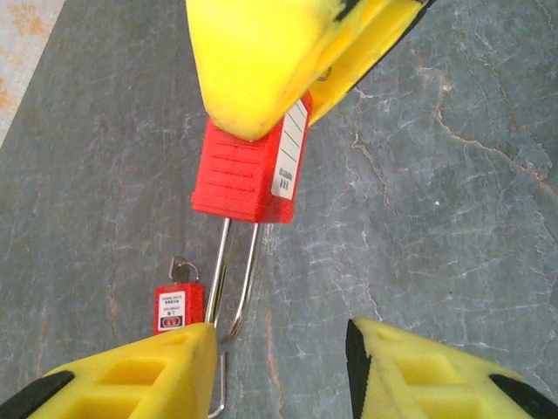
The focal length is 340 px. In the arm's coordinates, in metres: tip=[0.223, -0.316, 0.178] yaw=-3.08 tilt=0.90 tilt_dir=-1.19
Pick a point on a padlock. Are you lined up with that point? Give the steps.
Padlock: pixel (179, 301)
Where the gripper would land, going straight down: (372, 343)
Offset right in the picture ≈ -0.149 m
Offset up in the picture ≈ 0.033 m
Picture right, in the arm's axes = (cos(yaw), sin(yaw)) = (cos(-3.08), sin(-3.08)) = (-0.998, -0.062)
Picture up, in the arm's axes = (-sin(yaw), cos(yaw)) = (0.062, -0.998)
Move = offset right · picture right + offset up · picture up = -0.149 · (-0.998, -0.062) + 0.033 · (0.062, -0.998) = (0.151, -0.024) m
Target = tip + move = (0.223, -0.316) + (0.151, -0.024) = (0.374, -0.340) m
Distance to move = √(0.151² + (-0.024)²) = 0.153 m
Lined up (within 0.02 m)? 0.153 ≥ 0.02, so no
